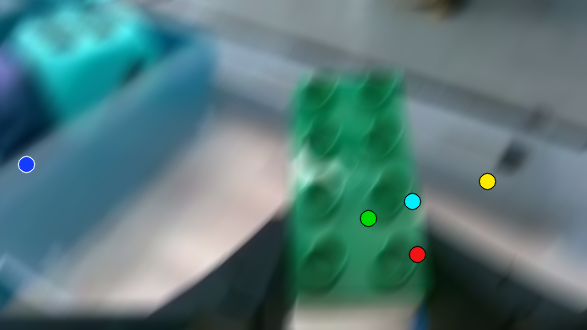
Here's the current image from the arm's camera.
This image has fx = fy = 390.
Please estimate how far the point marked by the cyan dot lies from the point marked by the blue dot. about 0.198m
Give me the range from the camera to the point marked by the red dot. about 0.089m
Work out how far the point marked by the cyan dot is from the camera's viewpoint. about 0.099m
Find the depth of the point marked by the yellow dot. about 0.257m
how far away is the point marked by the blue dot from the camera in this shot about 0.209m
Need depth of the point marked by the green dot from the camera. about 0.097m
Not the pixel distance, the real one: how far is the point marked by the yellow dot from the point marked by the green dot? about 0.195m
